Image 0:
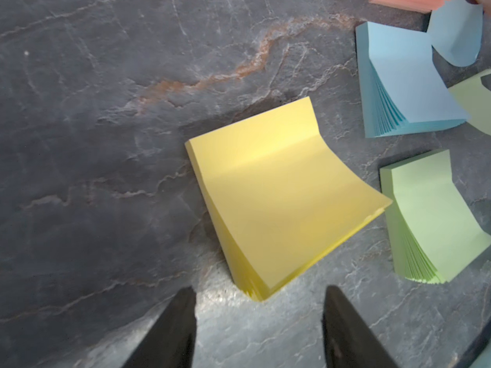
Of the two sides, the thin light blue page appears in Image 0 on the right.
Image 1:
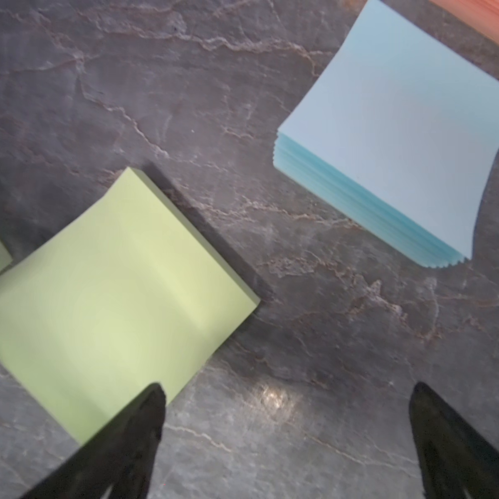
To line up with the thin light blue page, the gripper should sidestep right.
